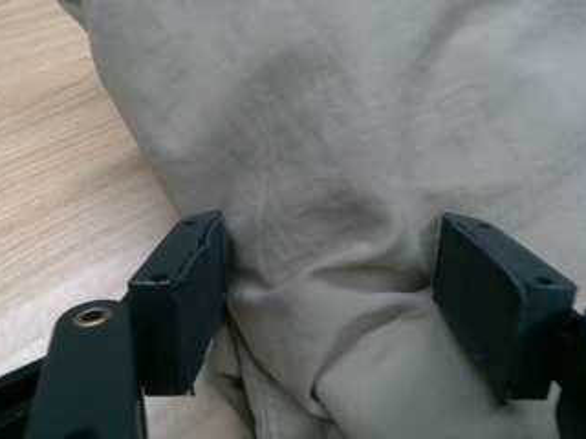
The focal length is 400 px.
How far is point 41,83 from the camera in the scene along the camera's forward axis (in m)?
0.159

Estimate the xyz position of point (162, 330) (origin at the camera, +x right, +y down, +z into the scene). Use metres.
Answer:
(-0.022, 0.019, 0.067)

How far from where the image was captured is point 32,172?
5.32 inches

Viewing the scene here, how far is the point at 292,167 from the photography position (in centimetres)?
9.3

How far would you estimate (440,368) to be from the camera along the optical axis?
0.083 meters

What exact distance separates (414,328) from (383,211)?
27 mm

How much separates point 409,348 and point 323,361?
19 millimetres

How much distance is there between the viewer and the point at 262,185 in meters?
0.094

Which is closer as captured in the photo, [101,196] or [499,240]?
[499,240]

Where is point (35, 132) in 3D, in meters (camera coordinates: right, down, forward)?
(-0.094, -0.032, 0.145)

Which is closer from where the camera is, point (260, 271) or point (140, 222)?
point (260, 271)

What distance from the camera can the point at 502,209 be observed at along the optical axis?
10.0cm

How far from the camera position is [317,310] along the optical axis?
85 millimetres

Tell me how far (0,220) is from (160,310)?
0.092 meters

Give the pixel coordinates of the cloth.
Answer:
[379, 138]

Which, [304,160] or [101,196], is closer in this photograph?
[304,160]

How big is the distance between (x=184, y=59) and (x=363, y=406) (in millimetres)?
88

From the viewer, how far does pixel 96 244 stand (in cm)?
12.3
